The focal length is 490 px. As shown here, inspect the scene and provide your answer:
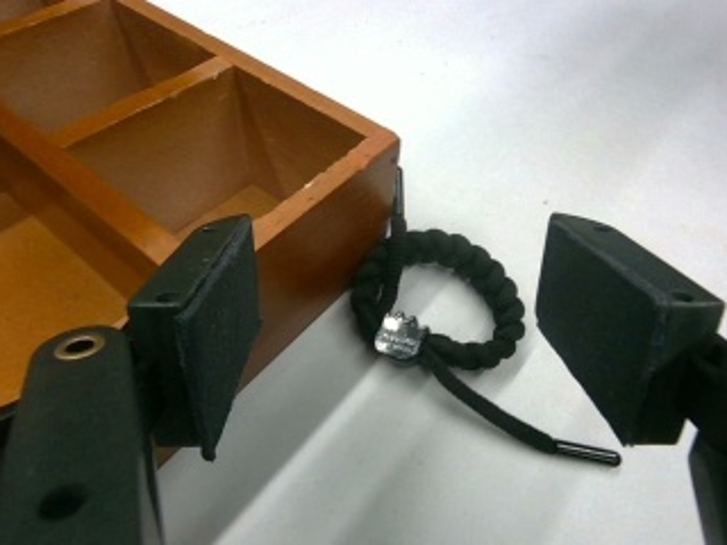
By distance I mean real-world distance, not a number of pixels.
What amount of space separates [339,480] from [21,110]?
163 millimetres

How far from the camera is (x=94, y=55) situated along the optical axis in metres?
0.18

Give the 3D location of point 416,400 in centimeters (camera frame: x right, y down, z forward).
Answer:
(1.5, 3.6, 13.8)

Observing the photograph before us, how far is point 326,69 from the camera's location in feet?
0.80

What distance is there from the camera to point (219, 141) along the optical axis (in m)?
0.16

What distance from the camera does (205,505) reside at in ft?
0.39

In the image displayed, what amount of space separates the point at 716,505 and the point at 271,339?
0.10 m

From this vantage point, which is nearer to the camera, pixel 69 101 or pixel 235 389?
pixel 235 389

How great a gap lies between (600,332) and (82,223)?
0.12 metres

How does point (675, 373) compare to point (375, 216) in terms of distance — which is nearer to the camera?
point (675, 373)

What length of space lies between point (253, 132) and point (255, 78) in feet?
0.07

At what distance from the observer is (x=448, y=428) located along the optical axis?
0.438 ft

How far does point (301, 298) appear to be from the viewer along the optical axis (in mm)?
136

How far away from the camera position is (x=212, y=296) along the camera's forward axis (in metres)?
0.07

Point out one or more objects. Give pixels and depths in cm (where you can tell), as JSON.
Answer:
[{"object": "black braided bracelet", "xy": [439, 298]}, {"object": "small silver bead", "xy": [400, 334], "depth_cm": 13.9}]

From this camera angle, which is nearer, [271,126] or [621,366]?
[621,366]

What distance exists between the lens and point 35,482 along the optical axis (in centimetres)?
4.4

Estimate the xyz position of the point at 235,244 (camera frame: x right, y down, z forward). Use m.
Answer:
(-0.022, -0.005, 0.083)
